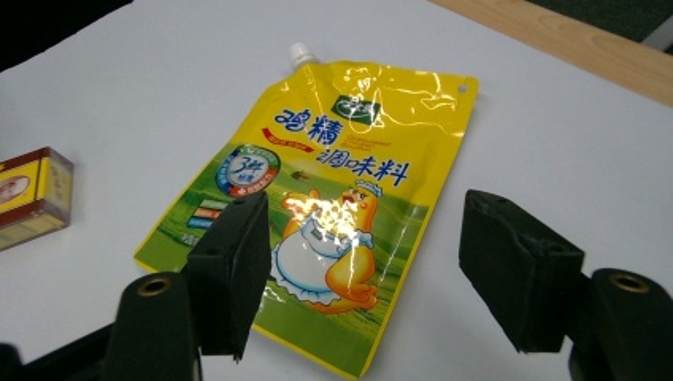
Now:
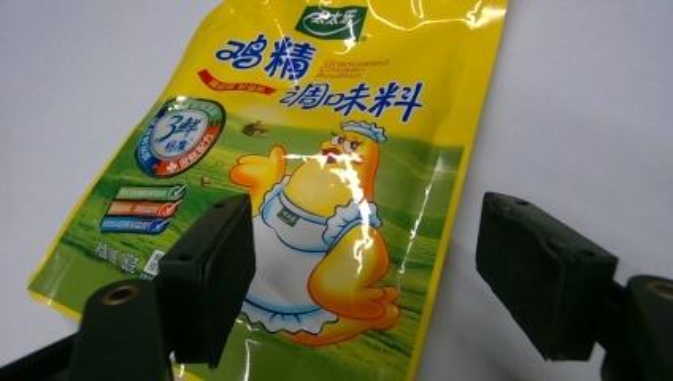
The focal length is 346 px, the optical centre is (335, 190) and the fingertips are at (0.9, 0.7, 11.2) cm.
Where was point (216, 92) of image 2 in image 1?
[273, 145]
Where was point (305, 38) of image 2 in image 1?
[336, 117]
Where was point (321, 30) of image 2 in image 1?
[348, 114]
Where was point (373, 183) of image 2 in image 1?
[371, 221]
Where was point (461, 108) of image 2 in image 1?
[431, 182]
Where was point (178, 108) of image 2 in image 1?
[247, 152]
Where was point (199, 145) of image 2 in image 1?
[262, 180]
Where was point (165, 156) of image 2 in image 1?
[238, 183]
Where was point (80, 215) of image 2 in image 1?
[171, 213]
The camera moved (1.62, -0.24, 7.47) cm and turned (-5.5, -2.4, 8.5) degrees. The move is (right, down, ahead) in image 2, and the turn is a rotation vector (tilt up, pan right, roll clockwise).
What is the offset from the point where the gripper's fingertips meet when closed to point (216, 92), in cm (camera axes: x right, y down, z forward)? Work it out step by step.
Same point in image 1: (273, 145)
Lens distortion: small
Corrected for the turn = (273, 145) rotated by (5.5, 2.4, -8.5) degrees = (278, 120)
Disparity in x = 278 − 216 = 62 px
Pixels from centre = 278 − 335 = -57 px
Depth = (focal length × move right − pixels from centre × move ahead) / disparity = (346 × 1.62 − (-57) × 7.47) / 62 = (560.52 − (-425.79)) / 62 = 986.31 / 62 = 15.9 cm
Right of the camera = (x − centre x) × depth / focal length = (216 − 335) × 15.9 / 346 = -5.5 cm
Down from the camera = (y − centre y) × depth / focal length = (92 − 190) × 15.9 / 346 = -4.5 cm
Offset = (right, down, depth) − fingertips = (-5.5, -4.5, 15.9) − (0.9, 0.7, 11.2) = (-6.4, -5.2, 4.7) cm
If I closed now, would that point be between the fingertips? no
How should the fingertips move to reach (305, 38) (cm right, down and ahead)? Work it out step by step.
Same point in image 1: (336, 117)
Lens distortion: small
Corrected for the turn = (336, 117) rotated by (5.5, 2.4, -8.5) degrees = (337, 81)
Disparity in y = 81 − 38 = 43 px
Pixels from centre = 81 − 190 = -109 px
Depth = (focal length × move down − pixels from centre × move ahead) / disparity = (346 × (-0.24) − (-109) × 7.47) / 43 = (-83.04 − (-814.23)) / 43 = 731.19 / 43 = 17.0 cm
Right of the camera = (x − centre x) × depth / focal length = (305 − 335) × 17.0 / 346 = -1.5 cm
Down from the camera = (y − centre y) × depth / focal length = (38 − 190) × 17.0 / 346 = -7.5 cm
Offset = (right, down, depth) − fingertips = (-1.5, -7.5, 17.0) − (0.9, 0.7, 11.2) = (-2.4, -8.2, 5.8) cm
If I closed now, would that point be between the fingertips? no
